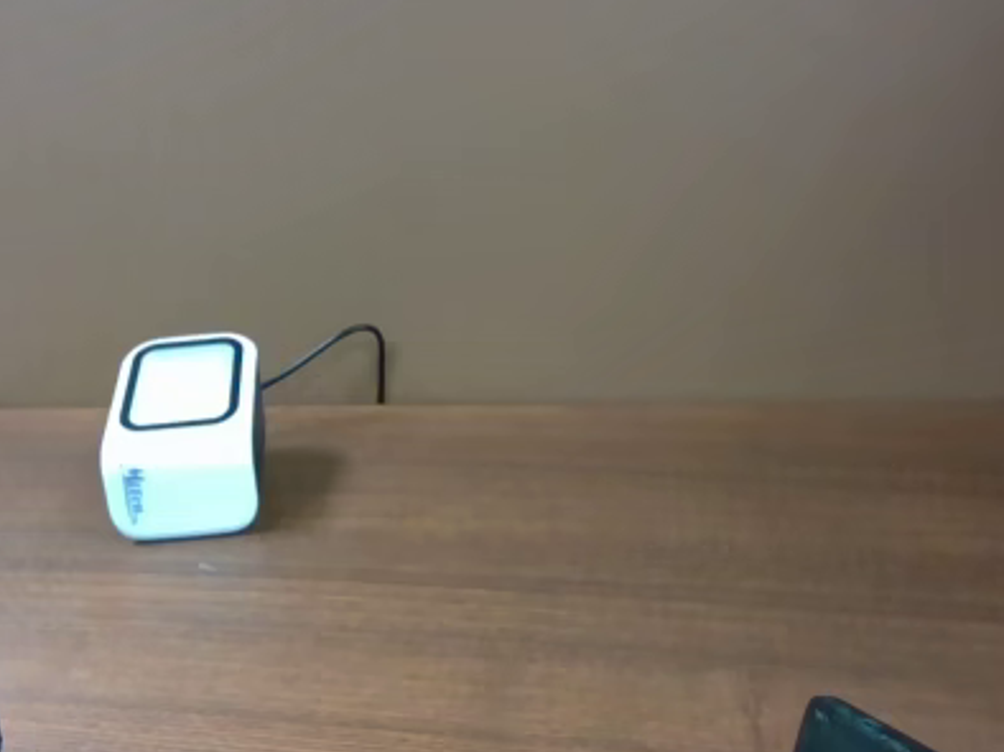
The camera is separated from the white rounded-square barcode scanner by 481 millimetres.
The breadth of the white rounded-square barcode scanner is about 92 millimetres.
